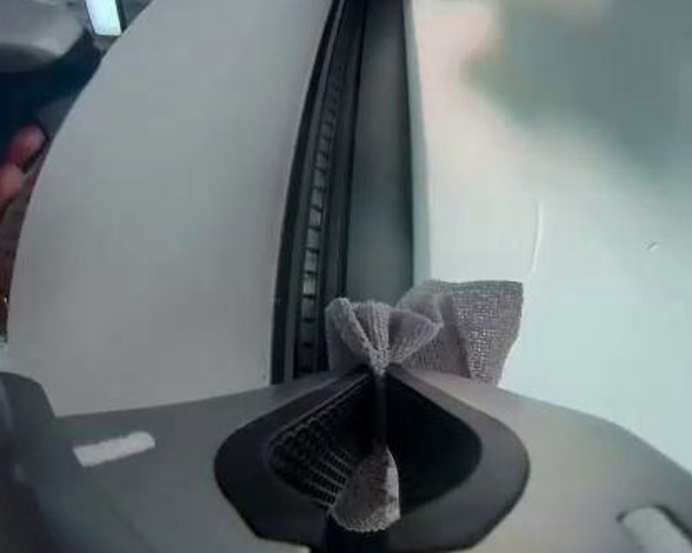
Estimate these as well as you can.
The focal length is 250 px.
Can you tell how far the spot at (255, 200) is from the camera (mm)? Leave out the unit. 254
Camera distance of the spot at (262, 415) (mm)? Leave out the unit. 74
Quick one: depth of the spot at (507, 180) (mm)? Leave out the unit. 118
Please tell me whether the spot at (322, 297) or the spot at (376, 164) is farther from the camera. spot at (376, 164)
From where this photo was taken, how far away is the spot at (287, 184) (mm)? Leave out the unit. 259
